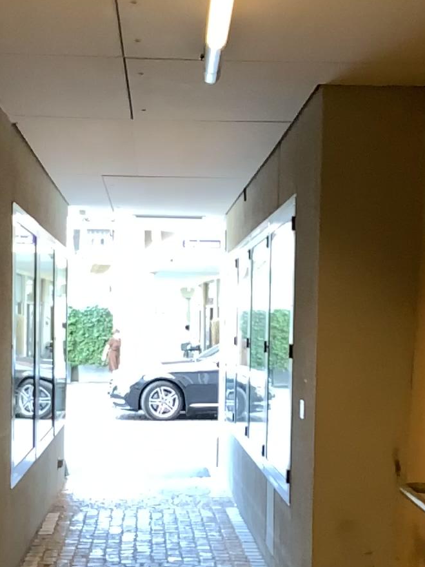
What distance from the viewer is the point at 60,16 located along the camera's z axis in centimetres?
366

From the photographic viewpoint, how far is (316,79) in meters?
4.68

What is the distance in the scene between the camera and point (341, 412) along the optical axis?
15.5ft

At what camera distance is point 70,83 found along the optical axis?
4.77 meters

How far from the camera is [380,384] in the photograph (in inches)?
185

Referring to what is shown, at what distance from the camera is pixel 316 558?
4.67 metres

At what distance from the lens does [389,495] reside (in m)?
4.67

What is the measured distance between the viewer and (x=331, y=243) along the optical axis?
15.9 ft
